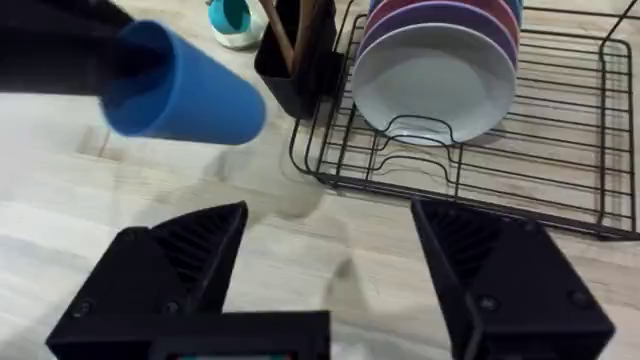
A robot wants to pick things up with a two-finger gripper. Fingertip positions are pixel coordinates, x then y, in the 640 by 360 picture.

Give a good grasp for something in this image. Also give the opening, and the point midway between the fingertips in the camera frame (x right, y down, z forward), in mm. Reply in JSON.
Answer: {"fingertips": [[344, 194], [351, 174]], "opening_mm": 28, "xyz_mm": [31, 13, 466]}

